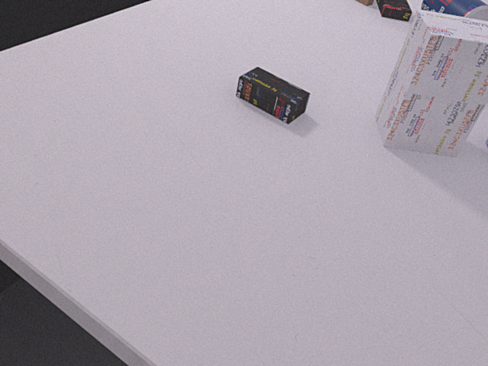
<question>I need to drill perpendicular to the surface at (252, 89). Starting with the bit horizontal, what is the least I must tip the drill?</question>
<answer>Approximately 0°</answer>
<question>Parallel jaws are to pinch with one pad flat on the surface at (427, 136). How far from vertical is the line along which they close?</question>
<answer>Approximately 90°</answer>
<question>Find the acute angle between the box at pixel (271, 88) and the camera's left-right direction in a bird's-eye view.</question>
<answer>Approximately 36°</answer>
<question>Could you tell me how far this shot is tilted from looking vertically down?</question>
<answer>Approximately 49°</answer>
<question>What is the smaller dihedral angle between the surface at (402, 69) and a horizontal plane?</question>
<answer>Approximately 90°</answer>
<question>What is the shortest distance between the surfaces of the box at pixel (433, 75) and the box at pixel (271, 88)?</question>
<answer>Approximately 9 centimetres</answer>
